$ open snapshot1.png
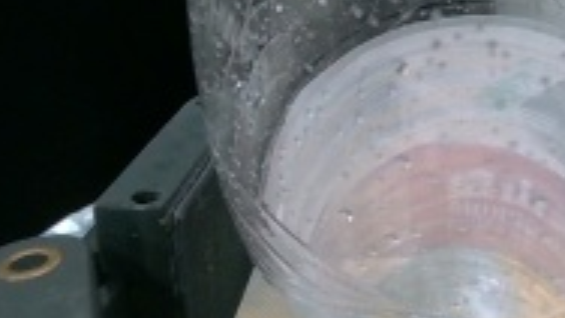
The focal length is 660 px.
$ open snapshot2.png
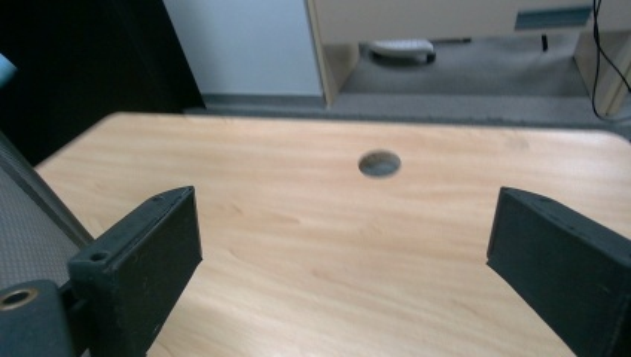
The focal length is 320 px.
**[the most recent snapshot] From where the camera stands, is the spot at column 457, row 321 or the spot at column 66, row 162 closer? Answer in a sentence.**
Of the spot at column 457, row 321 and the spot at column 66, row 162, the one in front from the camera's view is the spot at column 457, row 321.

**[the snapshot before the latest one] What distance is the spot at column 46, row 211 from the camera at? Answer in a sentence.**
The spot at column 46, row 211 is at a depth of 140.9 centimetres.

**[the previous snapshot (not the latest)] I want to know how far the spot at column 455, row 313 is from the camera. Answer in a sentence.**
The camera is separated from the spot at column 455, row 313 by 7.0 centimetres.

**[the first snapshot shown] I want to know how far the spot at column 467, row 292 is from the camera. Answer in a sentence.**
The spot at column 467, row 292 appears at a camera distance of 6.9 centimetres.

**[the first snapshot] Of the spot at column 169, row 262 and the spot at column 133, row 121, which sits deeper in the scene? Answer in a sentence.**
Between the spot at column 169, row 262 and the spot at column 133, row 121, the object deeper in the scene is the spot at column 133, row 121.

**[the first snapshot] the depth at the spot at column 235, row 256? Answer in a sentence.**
The depth at the spot at column 235, row 256 is 9.2 centimetres.

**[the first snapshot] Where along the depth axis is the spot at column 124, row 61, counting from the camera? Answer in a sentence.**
The spot at column 124, row 61 appears at a camera distance of 138.8 centimetres.

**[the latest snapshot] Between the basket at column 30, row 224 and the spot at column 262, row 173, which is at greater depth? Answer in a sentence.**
Between the basket at column 30, row 224 and the spot at column 262, row 173, the object deeper in the scene is the spot at column 262, row 173.

